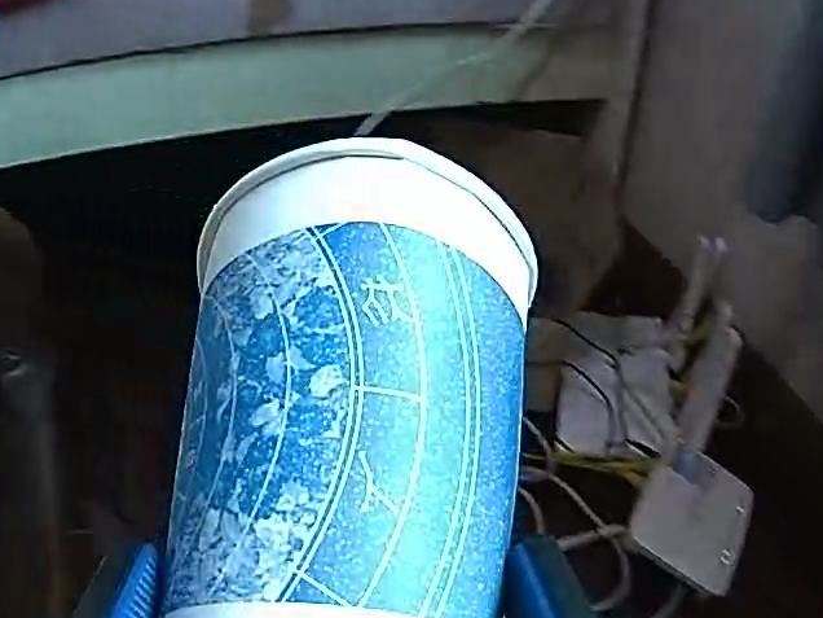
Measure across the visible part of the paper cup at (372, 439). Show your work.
Actual size: about 5.0 cm
Edges: (182, 421), (518, 453)
Size in pixels = sqrt((518 - 182)^2 + (453 - 421)^2) = 338 px
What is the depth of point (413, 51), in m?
0.808
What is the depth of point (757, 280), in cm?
77.8
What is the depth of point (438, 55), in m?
0.817
